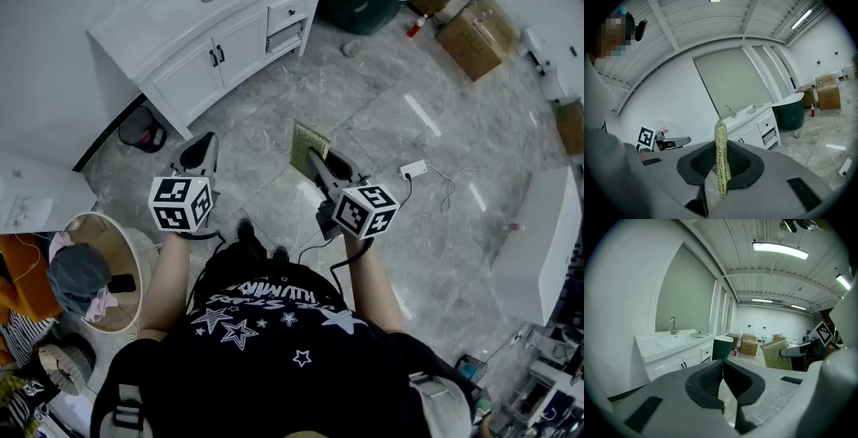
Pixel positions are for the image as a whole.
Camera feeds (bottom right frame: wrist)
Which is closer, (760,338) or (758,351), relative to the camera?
(758,351)

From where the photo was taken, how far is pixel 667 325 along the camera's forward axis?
929mm

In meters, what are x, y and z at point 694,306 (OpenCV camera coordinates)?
(-0.633, -0.515, 1.452)

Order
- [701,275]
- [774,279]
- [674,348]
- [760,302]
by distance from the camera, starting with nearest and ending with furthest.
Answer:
[674,348] → [701,275] → [774,279] → [760,302]

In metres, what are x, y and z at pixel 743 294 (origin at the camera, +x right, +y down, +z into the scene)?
(1.335, -2.014, 3.476)

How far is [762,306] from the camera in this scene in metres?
4.17

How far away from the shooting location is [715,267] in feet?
5.07

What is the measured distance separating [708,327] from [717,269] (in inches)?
78.95

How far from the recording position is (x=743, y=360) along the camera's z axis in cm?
190.8

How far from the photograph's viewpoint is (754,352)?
2.23m

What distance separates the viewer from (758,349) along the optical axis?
291.3 centimetres

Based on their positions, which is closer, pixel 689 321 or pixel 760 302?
pixel 689 321

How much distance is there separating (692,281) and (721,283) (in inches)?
50.75

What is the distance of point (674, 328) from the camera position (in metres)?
0.86

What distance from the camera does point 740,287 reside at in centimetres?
298.2

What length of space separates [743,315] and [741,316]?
17.1 centimetres

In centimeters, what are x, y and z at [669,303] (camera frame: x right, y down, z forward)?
(-86.4, -41.8, 88.8)

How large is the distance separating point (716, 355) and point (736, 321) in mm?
3865

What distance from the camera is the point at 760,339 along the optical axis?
15.049 ft

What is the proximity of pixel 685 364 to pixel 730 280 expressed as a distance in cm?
316.5

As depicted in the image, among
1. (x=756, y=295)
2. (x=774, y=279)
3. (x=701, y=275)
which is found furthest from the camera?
(x=756, y=295)

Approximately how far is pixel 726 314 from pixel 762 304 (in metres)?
3.15

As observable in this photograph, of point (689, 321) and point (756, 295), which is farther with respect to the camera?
point (756, 295)
